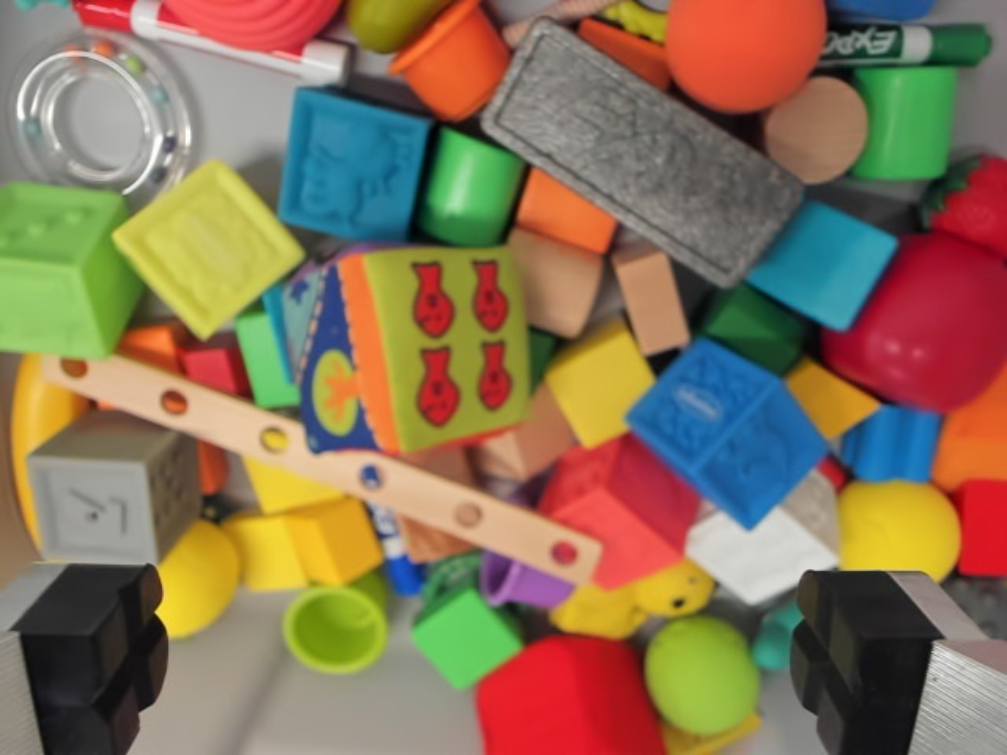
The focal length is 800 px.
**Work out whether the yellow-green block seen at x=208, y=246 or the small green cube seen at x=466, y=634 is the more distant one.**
The small green cube

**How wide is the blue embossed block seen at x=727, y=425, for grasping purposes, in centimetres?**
7.6 cm

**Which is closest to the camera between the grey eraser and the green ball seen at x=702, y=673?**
The grey eraser

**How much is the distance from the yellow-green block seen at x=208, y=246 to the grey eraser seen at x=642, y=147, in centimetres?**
18.6 cm

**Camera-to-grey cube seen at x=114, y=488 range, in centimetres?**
35.4 cm

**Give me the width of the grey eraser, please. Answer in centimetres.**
5.0 cm

